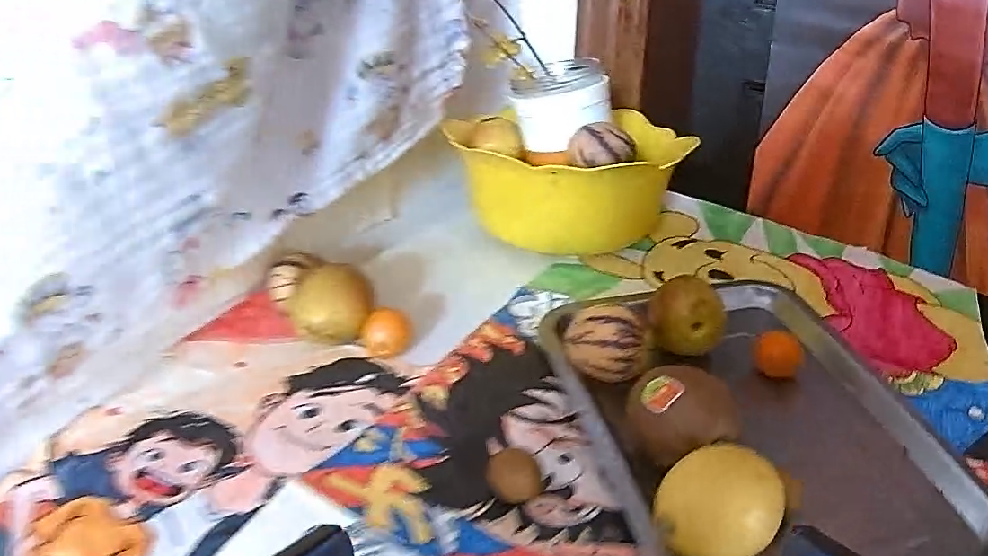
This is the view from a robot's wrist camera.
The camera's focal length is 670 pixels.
> From the camera's view, which way should the big yellow fruit at (718, 510) be slid if it is meant to get closer to the white jar at (552, 105) sideways: left or right? Format: JSON
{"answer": "left"}
> Measuring sideways from the green fruit at (687, 312), which edge of the frame, left or right, could a ruler reach only in the longest distance? Format: JSON
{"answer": "left"}
> In a y-up frame laid over the photo, is the y component of the offset vector from the big yellow fruit at (718, 510) toward the striped fruit at (607, 344) negative or positive? Format: JSON
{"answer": "positive"}
> Of the white jar at (552, 105) or the big yellow fruit at (718, 510), which would a right-moving sweep hit last? Format: JSON
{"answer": "the big yellow fruit"}
